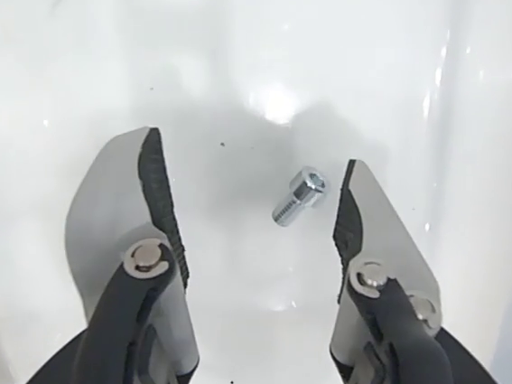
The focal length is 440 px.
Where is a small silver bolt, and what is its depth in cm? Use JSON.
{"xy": [308, 184], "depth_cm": 14.8}
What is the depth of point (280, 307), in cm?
17.2
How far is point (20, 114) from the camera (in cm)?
14.1
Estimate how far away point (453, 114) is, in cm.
14.3
